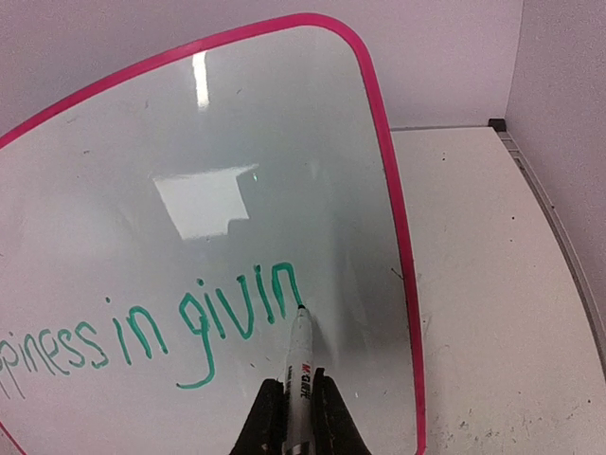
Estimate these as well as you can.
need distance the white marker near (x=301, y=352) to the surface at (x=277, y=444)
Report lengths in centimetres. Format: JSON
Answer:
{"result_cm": 4.0}
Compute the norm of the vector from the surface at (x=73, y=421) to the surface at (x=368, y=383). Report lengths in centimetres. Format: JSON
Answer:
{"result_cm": 20.5}
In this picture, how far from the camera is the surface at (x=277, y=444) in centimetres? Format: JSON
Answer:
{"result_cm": 6.9}
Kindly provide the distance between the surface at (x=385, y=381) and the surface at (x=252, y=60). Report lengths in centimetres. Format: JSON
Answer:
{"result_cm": 16.6}
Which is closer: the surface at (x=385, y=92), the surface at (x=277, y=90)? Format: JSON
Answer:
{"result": "surface at (x=277, y=90)"}
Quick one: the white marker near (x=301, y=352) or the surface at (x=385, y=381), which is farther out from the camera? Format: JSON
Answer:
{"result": "surface at (x=385, y=381)"}
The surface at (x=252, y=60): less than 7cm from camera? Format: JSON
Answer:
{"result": false}
